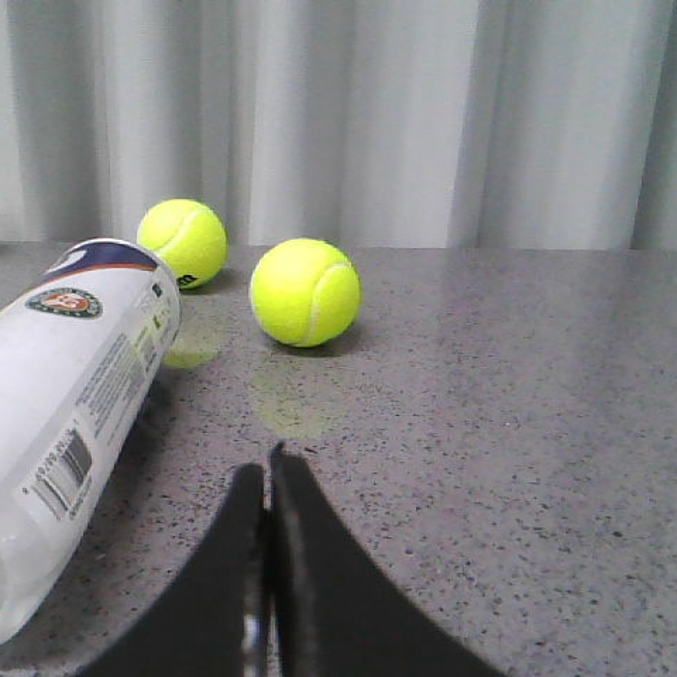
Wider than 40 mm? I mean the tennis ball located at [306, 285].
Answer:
yes
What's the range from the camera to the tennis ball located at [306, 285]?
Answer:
39.9 cm
